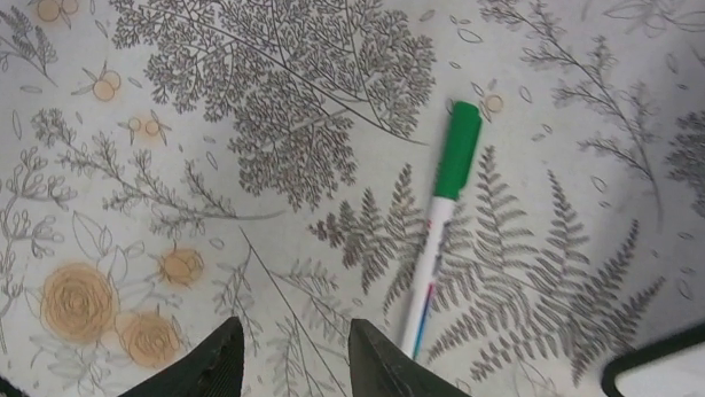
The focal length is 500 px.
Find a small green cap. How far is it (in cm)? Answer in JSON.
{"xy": [465, 121], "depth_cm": 21.2}
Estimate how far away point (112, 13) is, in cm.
23.4
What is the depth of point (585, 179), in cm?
21.8
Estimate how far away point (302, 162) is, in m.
0.229
